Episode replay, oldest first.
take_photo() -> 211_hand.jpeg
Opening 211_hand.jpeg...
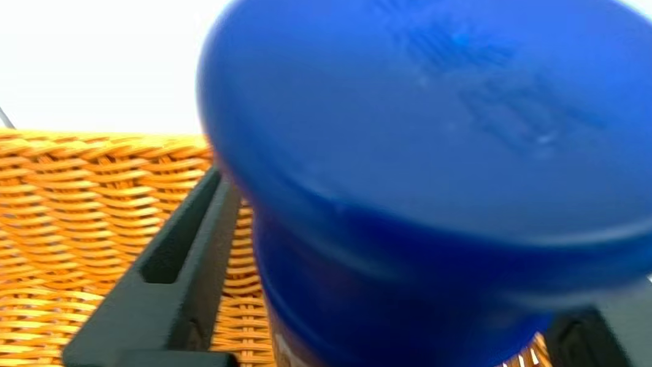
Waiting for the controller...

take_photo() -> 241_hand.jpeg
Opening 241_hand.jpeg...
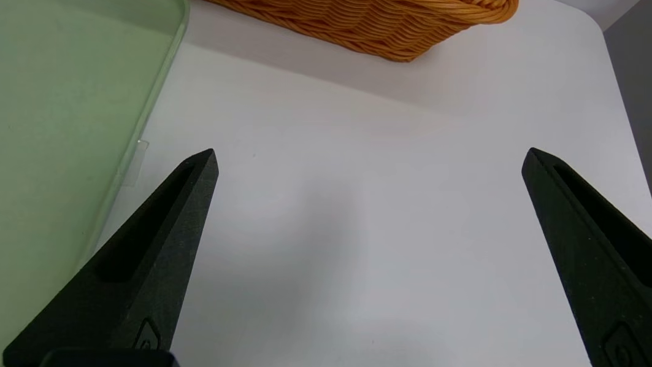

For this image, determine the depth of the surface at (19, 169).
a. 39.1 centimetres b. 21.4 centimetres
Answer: b
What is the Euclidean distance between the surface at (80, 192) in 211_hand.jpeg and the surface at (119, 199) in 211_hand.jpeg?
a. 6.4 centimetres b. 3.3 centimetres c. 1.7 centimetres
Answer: c
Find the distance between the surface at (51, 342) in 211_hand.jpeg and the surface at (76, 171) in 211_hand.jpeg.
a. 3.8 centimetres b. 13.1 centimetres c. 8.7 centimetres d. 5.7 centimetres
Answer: c
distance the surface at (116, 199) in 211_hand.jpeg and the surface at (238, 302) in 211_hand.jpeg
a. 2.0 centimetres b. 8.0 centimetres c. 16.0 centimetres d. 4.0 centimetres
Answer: b
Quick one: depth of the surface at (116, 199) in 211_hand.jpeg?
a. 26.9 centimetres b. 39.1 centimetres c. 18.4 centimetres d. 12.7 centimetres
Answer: c
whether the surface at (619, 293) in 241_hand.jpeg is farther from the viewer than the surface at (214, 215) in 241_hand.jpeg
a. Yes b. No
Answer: b
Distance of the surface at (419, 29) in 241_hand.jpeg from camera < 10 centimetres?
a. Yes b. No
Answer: b
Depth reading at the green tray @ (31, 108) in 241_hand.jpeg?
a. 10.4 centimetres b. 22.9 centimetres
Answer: b
